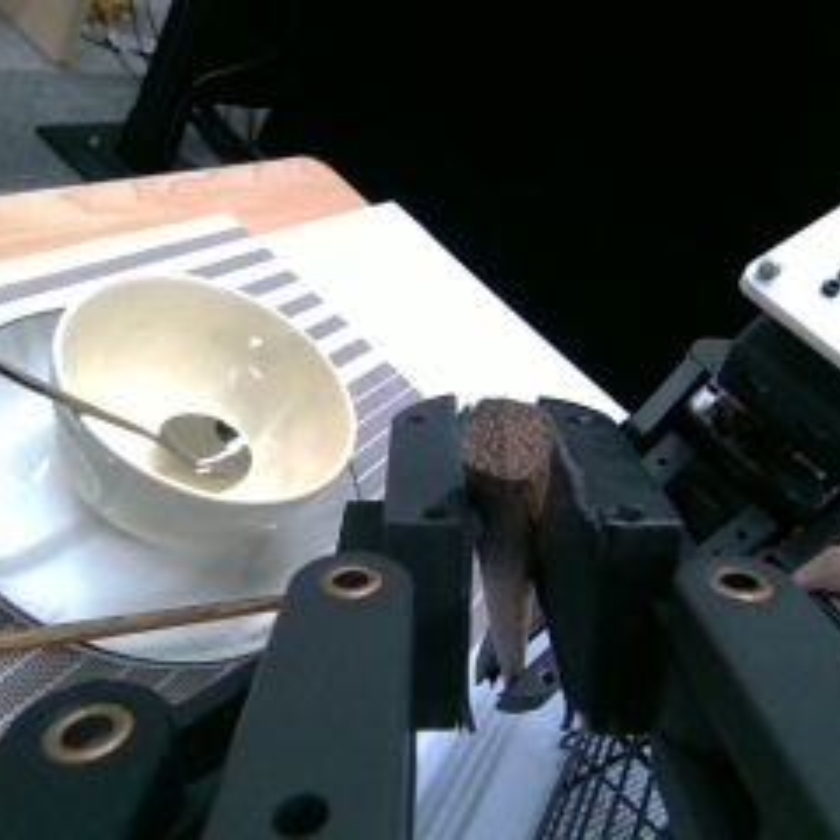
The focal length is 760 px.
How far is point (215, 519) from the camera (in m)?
0.271
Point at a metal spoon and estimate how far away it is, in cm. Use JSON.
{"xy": [201, 439], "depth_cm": 33.1}
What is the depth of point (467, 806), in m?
0.319
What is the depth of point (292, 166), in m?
0.646
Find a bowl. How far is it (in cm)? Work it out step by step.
Location: (169, 344)
Opposite edges: (57, 411), (351, 411)
Size in the image = 351 - 57 = 294 px
True size: about 11.9 cm
Distance from the camera = focal length * true size / size in the image = 760 * 11.9 / 294 = 30.8 cm
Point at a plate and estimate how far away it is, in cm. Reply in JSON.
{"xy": [68, 568], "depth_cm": 28.4}
